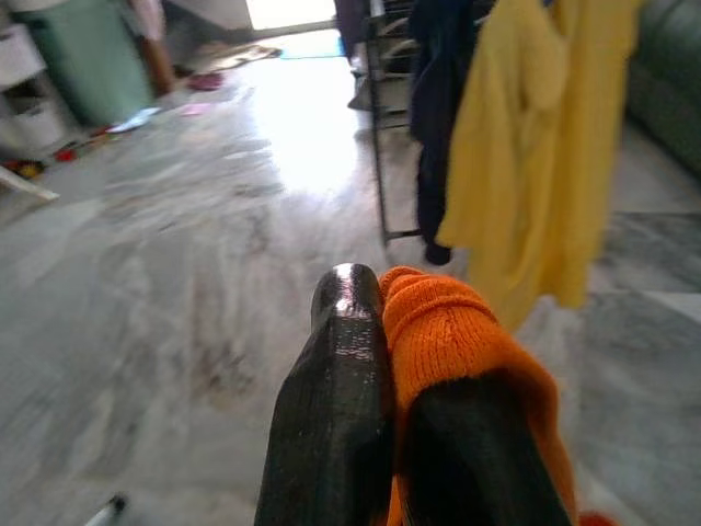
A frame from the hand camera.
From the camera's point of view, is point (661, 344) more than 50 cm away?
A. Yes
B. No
A

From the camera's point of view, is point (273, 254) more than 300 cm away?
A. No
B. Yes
A

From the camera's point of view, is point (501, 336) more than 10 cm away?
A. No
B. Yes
A

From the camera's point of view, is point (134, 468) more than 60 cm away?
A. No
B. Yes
B

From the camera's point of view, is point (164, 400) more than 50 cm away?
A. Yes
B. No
A

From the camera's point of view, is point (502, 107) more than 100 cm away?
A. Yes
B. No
B

